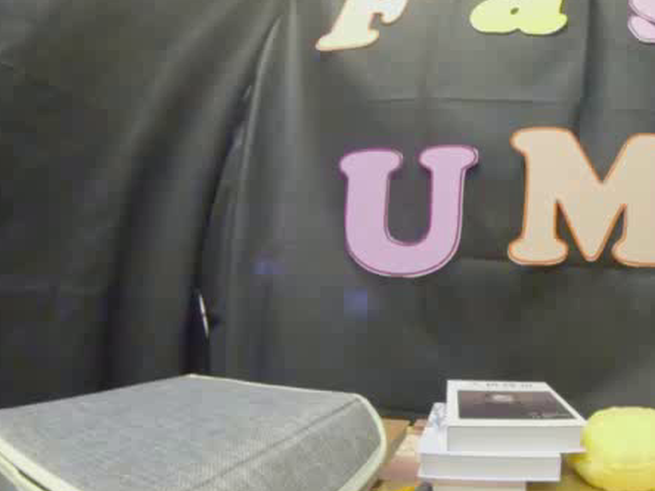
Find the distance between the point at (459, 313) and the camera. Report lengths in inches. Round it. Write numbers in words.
thirty-eight inches

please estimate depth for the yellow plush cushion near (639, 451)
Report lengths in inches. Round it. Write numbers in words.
seventeen inches

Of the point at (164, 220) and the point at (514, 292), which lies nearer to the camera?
the point at (514, 292)

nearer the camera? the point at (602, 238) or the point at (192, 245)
the point at (602, 238)

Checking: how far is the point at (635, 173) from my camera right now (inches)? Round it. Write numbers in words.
thirty-three inches

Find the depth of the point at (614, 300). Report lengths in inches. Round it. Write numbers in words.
thirty-three inches

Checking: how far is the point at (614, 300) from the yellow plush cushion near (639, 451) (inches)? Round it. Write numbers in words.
nineteen inches

